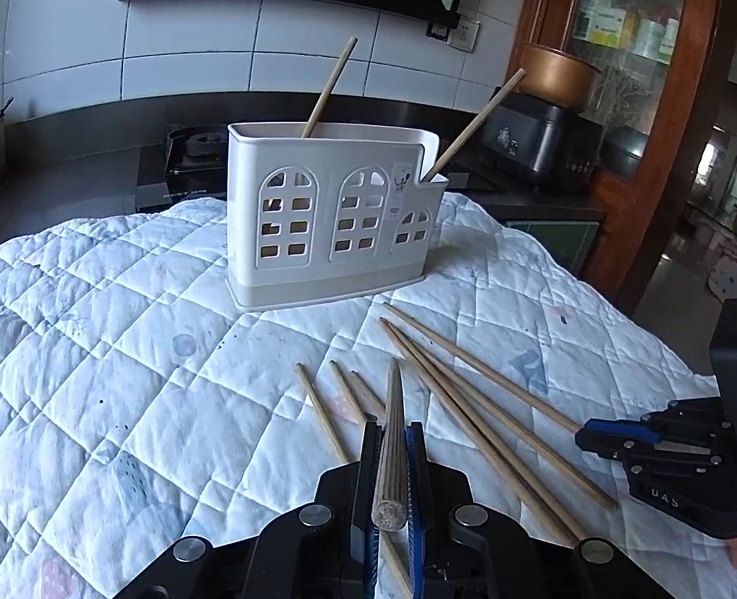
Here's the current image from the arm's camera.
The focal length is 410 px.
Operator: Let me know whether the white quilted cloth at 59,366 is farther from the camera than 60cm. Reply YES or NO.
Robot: NO
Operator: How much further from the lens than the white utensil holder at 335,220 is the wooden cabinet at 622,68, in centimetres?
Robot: 59.0
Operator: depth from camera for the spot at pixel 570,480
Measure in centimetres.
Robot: 22.7
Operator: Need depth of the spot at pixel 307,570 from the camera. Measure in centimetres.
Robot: 5.9
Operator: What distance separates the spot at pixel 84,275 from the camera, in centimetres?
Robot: 33.7
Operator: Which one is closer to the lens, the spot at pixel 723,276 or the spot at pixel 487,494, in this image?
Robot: spot at pixel 487,494
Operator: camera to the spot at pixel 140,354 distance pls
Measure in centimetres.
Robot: 26.7
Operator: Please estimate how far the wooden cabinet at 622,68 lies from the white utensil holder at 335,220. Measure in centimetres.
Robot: 116.7
